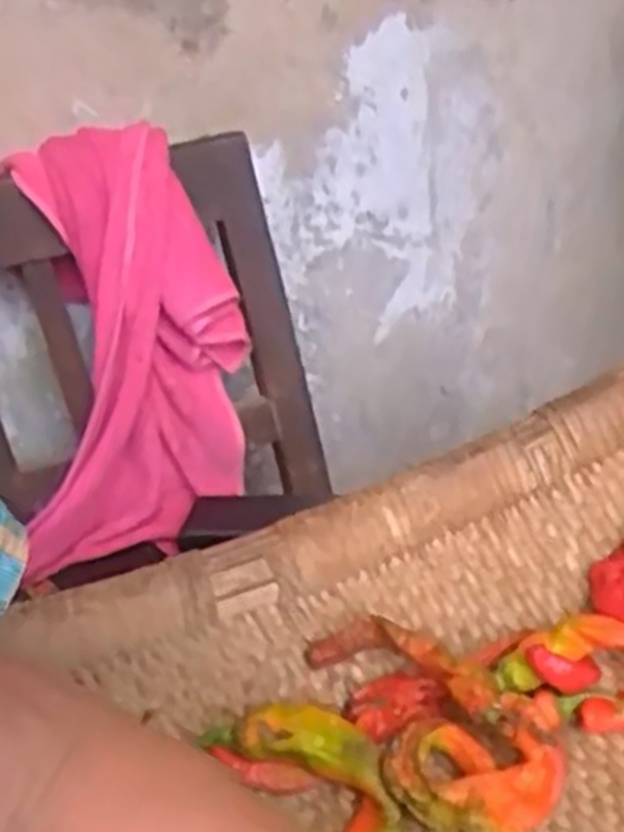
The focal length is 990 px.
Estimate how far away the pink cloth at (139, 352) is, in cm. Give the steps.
Endpoints: (141, 122), (164, 552)
Actual size ≈ 30.8 cm
Size in the image = √((164 - 141)² + (552 - 122)²) = 431 px
Distance = focal length × actual size / size in the image = 990 × 30.8 / 431 = 70.7 cm
